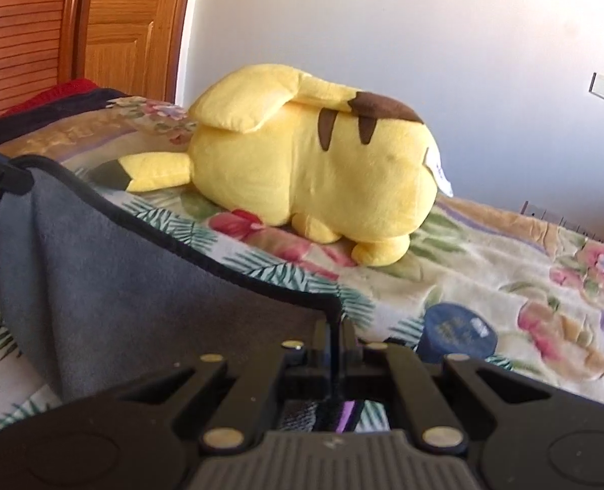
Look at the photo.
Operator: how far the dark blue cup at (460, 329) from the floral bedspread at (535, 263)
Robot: 0.388m.
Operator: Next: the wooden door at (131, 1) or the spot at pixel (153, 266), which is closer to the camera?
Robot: The spot at pixel (153, 266).
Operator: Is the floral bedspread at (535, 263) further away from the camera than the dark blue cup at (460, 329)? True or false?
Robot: True.
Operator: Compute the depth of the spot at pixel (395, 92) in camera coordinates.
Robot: 1.335m.
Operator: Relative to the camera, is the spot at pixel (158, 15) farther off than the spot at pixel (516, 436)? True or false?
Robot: True.
